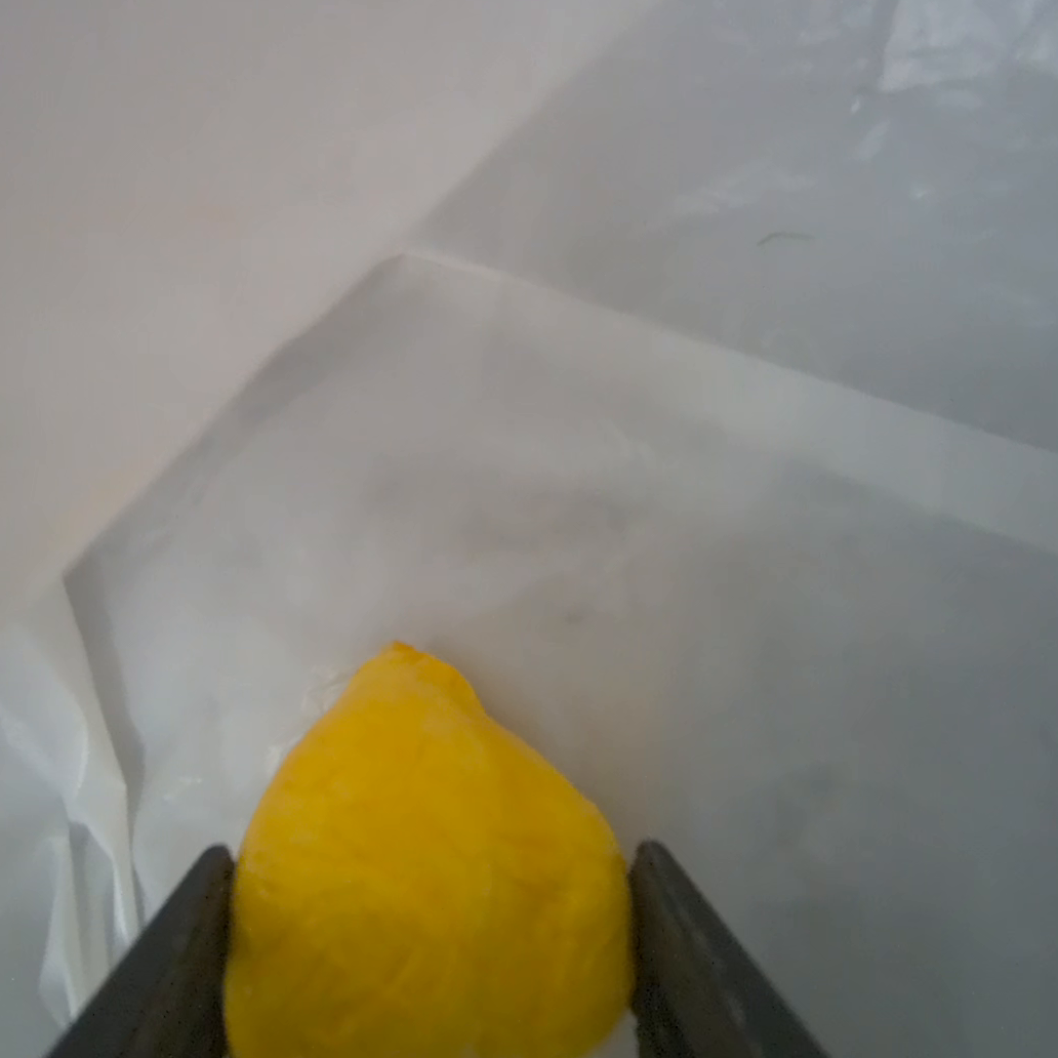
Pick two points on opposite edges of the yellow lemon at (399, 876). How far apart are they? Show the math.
Physical span ≈ 4.8 cm
Opposite edges: (236, 876), (623, 876)
Span in the image = 623 - 236 = 387 px
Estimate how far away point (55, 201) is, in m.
0.181
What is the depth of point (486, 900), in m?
0.078
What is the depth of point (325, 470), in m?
0.142
